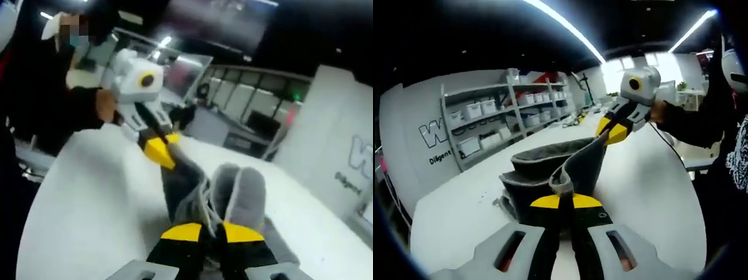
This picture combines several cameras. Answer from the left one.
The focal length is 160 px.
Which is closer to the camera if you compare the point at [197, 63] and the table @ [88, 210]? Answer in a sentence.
Measured from the camera, the closer of the point at [197, 63] and the table @ [88, 210] is the table @ [88, 210].
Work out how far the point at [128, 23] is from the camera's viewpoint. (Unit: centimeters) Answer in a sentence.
The depth of the point at [128, 23] is 394.6 centimeters.
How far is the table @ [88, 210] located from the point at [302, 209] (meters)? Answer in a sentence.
The real-world distance between the table @ [88, 210] and the point at [302, 209] is approximately 0.707 meters.
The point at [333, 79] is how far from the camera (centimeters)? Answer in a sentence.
The estimated depth of the point at [333, 79] from the camera is 178.8 centimeters.
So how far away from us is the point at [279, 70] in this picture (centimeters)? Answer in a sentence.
The point at [279, 70] sits 349.4 centimeters from the camera.
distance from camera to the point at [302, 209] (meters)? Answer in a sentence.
The distance from the camera to the point at [302, 209] is 0.498 meters.
